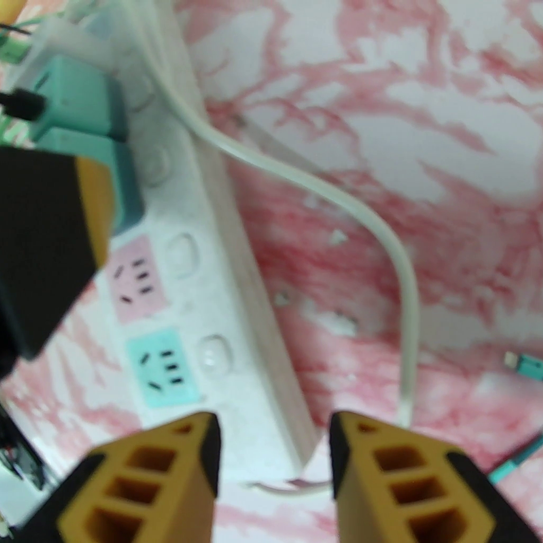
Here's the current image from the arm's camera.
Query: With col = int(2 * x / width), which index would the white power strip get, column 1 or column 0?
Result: column 0
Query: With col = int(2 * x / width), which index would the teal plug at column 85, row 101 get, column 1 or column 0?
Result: column 0
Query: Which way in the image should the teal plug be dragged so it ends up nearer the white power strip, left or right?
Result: right
